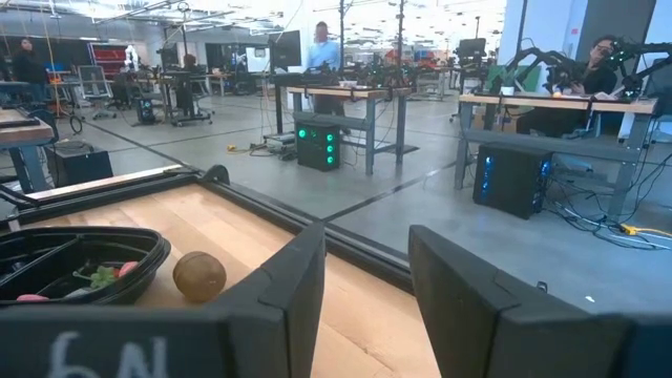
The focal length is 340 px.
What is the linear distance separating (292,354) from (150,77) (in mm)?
5752

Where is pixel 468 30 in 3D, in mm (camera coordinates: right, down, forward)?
(1843, -2155, 4618)

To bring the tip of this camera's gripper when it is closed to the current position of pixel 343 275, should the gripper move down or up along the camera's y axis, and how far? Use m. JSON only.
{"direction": "down", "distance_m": 0.096}

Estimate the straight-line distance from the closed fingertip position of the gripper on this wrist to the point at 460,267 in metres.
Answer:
0.039

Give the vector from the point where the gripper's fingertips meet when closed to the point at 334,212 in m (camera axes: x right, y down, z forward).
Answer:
(-0.012, 0.167, 2.457)

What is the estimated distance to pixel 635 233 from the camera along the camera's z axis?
2.261 metres

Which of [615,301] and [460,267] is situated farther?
[615,301]

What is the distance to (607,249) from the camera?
6.860ft

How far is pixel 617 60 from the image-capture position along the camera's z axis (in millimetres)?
2170

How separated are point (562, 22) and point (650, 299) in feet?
10.937

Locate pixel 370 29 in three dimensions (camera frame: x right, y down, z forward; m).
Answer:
(0.450, -1.997, 4.267)

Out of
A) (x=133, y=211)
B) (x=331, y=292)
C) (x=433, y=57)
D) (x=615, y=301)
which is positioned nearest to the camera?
(x=331, y=292)

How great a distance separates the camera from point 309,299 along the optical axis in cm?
7.5

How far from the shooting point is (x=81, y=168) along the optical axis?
2.869 metres

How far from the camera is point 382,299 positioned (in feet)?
1.296

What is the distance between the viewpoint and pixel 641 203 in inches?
106.72

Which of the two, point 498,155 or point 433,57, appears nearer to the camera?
point 498,155

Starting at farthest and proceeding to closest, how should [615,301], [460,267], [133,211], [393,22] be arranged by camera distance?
1. [393,22]
2. [615,301]
3. [133,211]
4. [460,267]

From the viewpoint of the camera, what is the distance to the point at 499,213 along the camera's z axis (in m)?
2.586

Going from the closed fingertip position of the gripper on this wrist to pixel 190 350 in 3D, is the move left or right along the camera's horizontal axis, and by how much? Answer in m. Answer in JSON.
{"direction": "left", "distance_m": 0.025}

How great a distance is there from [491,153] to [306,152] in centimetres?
183.1

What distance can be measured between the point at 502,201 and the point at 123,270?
270.4 cm

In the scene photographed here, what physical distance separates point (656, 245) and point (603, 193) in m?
0.829

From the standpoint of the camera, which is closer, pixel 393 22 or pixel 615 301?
pixel 615 301

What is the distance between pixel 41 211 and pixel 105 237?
0.306 m

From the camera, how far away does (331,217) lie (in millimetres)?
2487

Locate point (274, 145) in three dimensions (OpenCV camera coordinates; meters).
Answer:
(-0.726, -0.516, 4.113)
